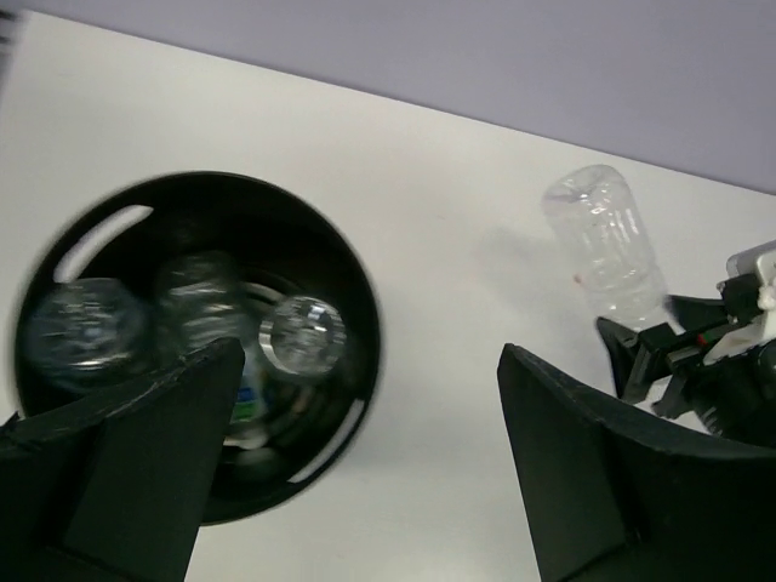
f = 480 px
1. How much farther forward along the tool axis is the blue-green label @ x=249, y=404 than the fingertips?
10.3 centimeters in the pointing direction.
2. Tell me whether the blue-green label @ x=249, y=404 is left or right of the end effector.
Left, I think.
